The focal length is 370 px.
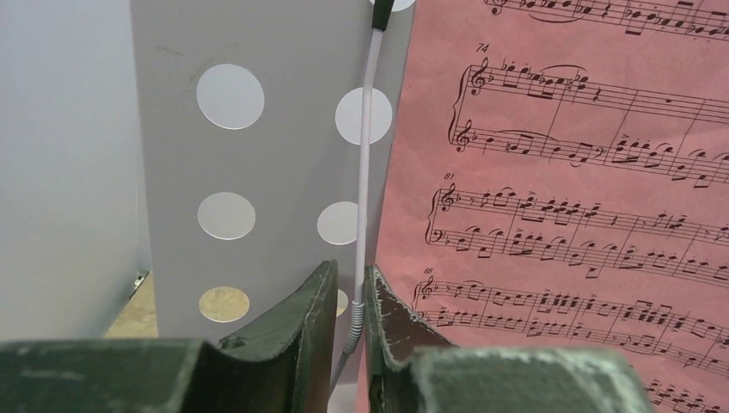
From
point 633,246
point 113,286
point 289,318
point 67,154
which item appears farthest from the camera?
point 113,286

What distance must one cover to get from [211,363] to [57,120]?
0.571m

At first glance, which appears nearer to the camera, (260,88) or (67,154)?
(260,88)

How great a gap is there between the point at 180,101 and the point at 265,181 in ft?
0.117

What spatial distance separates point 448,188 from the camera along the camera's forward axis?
0.471 feet

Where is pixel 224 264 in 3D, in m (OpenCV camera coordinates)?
(-0.055, 0.022, 0.142)

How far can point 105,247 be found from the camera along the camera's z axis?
0.635m

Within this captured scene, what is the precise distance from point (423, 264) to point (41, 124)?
0.506m

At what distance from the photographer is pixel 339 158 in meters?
0.132

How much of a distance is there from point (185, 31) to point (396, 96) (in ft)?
0.220

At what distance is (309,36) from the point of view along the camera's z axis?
0.372 ft

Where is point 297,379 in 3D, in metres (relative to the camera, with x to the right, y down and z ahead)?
(-0.013, 0.031, 0.067)

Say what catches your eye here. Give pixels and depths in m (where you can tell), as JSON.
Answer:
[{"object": "white wire page holder", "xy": [364, 171]}, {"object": "pink sheet", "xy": [559, 171], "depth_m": 0.145}]

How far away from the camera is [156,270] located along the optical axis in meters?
0.137

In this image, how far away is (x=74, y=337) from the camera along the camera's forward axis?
0.598 m

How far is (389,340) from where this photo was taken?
74 millimetres

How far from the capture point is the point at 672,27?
0.123 meters

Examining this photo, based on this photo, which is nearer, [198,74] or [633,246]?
[198,74]
